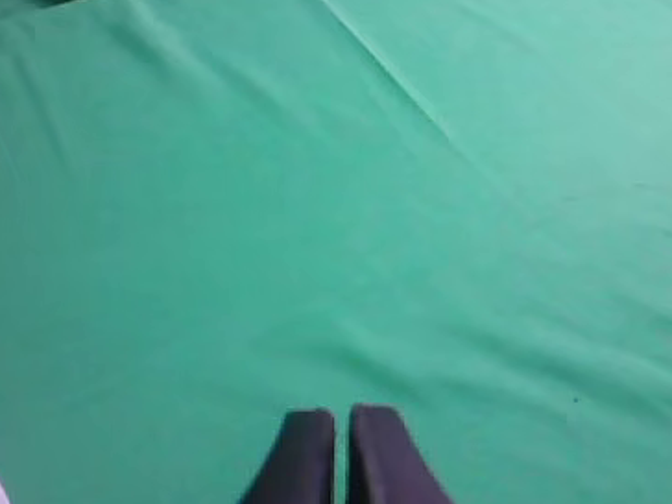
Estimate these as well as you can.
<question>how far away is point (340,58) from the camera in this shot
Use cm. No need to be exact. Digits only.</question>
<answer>63</answer>
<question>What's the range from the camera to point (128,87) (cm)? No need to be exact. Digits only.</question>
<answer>61</answer>
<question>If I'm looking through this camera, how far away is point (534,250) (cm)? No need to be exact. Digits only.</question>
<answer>49</answer>
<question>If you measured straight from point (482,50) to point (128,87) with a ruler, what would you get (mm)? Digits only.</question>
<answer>245</answer>
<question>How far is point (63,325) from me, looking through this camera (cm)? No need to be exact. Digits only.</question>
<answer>47</answer>
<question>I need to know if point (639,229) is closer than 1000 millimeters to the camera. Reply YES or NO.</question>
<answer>YES.</answer>
